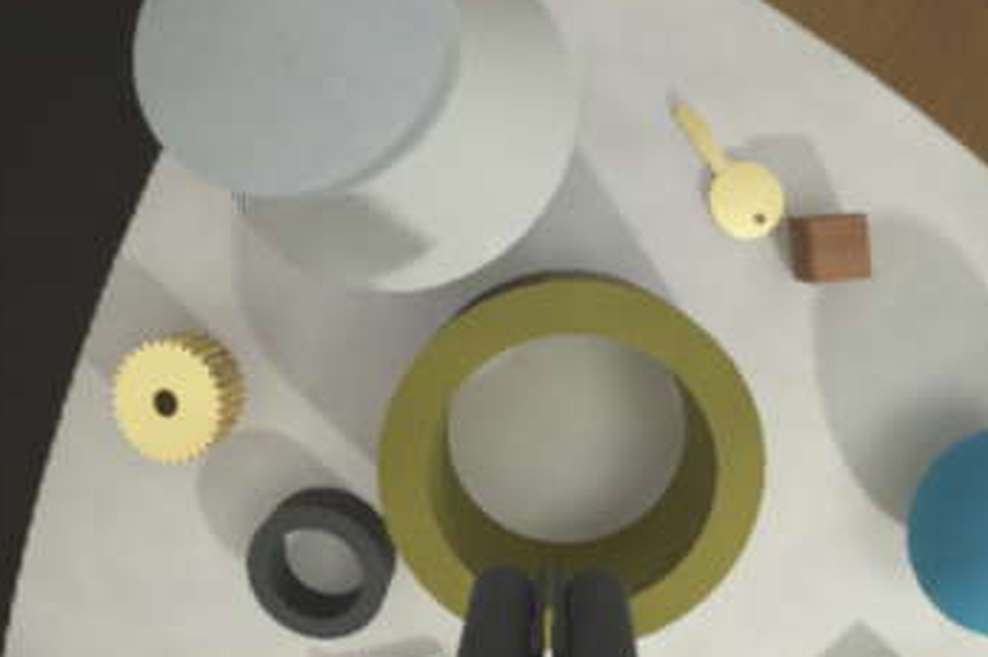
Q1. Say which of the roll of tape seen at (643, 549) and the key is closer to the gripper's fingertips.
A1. Considering the roll of tape seen at (643, 549) and the key, the one nearest the gripper tips turns out to be the roll of tape.

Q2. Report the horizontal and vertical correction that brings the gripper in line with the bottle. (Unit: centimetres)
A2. To line the gripper up with the bottle, it should move 1.7 cm left and 7.7 cm up.

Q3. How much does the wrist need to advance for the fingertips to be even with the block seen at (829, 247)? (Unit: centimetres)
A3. Ignoring sideways offset, the block seen at (829, 247) is ahead of the fingertips along the tool axis by 10.9 cm.

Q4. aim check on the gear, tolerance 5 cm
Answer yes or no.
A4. No

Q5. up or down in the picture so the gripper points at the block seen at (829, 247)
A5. In the camera picture, the jaws need to travel toward the block seen at (829, 247) by going up.

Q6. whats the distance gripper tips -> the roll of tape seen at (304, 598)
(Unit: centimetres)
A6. Right now, the roll of tape seen at (304, 598) is 15.4 cm from the gripper tips.

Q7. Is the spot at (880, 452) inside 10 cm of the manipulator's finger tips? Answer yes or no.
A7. No

